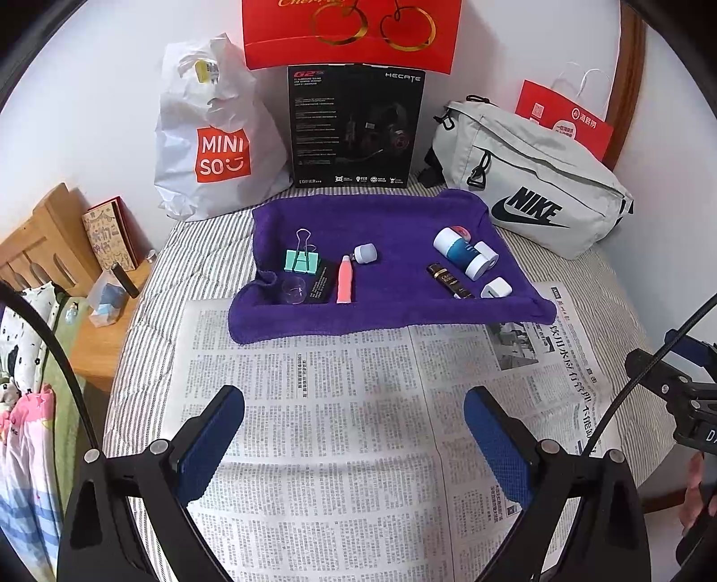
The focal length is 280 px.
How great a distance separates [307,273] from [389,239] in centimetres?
13.0

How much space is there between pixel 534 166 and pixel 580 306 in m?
0.24

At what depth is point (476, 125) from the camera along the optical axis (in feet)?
1.08

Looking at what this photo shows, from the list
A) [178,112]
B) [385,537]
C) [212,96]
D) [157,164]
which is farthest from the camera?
[157,164]

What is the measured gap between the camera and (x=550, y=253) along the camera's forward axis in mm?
407

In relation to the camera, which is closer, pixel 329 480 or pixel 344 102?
pixel 329 480

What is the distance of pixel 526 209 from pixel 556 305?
0.17m

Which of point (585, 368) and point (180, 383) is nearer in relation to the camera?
point (180, 383)

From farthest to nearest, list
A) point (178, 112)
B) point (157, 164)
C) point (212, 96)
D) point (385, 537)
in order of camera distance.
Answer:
point (157, 164) > point (178, 112) > point (212, 96) > point (385, 537)

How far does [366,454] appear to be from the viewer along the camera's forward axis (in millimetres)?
218

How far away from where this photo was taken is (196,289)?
1.071 ft

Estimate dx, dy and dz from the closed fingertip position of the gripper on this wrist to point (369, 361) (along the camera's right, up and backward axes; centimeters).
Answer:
(1.5, -1.7, -14.8)

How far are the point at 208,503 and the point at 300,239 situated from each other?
342mm

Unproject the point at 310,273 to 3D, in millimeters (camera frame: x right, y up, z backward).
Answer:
(-55, 45, -335)

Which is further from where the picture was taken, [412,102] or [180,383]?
[412,102]

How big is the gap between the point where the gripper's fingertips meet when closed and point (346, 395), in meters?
0.13

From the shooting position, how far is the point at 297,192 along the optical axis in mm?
459

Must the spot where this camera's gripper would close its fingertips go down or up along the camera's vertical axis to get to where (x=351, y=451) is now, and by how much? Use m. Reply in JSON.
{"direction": "down", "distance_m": 0.089}

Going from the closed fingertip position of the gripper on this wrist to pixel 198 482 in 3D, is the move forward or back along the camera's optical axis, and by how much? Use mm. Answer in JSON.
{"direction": "back", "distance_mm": 67}

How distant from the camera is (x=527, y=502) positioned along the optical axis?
0.05 metres

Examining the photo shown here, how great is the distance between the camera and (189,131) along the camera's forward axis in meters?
0.28

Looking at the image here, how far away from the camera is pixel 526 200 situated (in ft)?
1.18

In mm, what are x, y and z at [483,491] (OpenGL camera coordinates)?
(119, -168, -194)

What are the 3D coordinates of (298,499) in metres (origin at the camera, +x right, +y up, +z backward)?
(-0.047, -0.160, -0.189)

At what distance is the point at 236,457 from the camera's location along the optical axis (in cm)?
21.0

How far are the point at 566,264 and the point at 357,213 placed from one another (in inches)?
15.31

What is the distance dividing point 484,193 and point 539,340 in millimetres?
252
